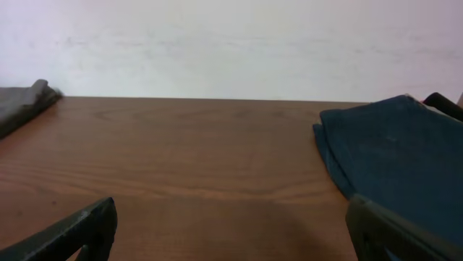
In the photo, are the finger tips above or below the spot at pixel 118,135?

The finger tips appear below the spot at pixel 118,135 in the photo.

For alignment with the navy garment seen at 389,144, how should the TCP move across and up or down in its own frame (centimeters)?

The alignment correction needed for the navy garment seen at 389,144 in gripper coordinates is 26.1 centimeters to the right and 11.0 centimeters down.

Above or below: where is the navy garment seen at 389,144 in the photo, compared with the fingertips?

The navy garment seen at 389,144 appears above the fingertips in the photo.

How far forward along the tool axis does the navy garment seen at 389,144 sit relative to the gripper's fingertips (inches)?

Still 10.5 inches.

